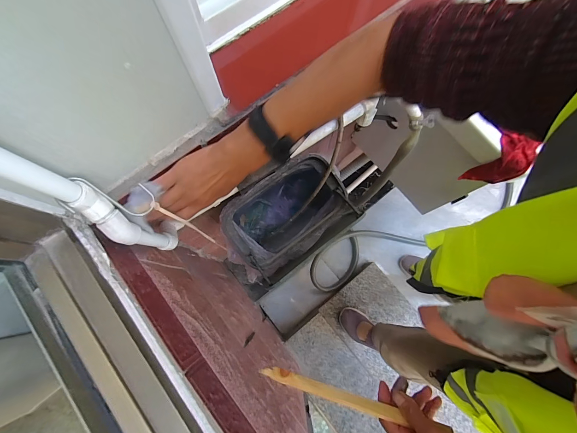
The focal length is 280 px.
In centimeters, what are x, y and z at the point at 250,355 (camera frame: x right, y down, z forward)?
(-7.6, 28.1, 55.9)

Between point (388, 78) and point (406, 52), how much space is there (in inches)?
0.98

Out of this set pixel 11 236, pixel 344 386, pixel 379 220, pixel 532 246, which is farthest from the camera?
pixel 379 220

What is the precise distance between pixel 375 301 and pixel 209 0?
3.447 ft

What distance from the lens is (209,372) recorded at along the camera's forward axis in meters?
0.351

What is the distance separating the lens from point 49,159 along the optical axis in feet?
0.855

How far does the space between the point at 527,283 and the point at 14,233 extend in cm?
45.1

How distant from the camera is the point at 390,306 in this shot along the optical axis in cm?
108.1

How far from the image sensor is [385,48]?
0.826 feet

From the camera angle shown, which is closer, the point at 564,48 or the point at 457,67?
the point at 564,48

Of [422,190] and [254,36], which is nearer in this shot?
[254,36]

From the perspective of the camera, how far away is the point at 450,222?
1226mm

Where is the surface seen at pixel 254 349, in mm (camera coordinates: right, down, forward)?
(-75, 289, 602)

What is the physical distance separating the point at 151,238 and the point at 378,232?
101.3 centimetres

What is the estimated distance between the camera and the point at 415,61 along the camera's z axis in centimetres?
23.6

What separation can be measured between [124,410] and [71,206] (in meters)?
0.204

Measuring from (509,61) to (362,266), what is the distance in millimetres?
1063

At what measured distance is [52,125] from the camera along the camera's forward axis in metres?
0.237

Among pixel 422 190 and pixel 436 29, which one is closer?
pixel 436 29

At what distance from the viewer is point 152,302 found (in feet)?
1.143

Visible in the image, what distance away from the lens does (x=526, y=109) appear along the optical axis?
0.201m

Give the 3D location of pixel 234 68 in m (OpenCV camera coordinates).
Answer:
(-0.087, -0.239, 0.447)

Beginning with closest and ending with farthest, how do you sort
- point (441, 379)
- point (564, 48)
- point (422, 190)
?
1. point (564, 48)
2. point (441, 379)
3. point (422, 190)
